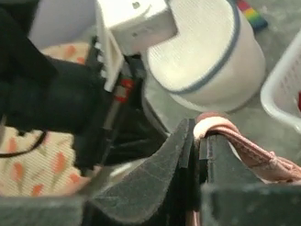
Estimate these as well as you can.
Between the spot at 182,57 and the spot at 62,88, the nearer to the camera turns out to be the spot at 62,88.
Between the spot at 158,167 and the spot at 240,85, the nearer to the camera turns out to be the spot at 158,167.
The z-distance from the camera to the spot at 12,164 is 24.4 in.
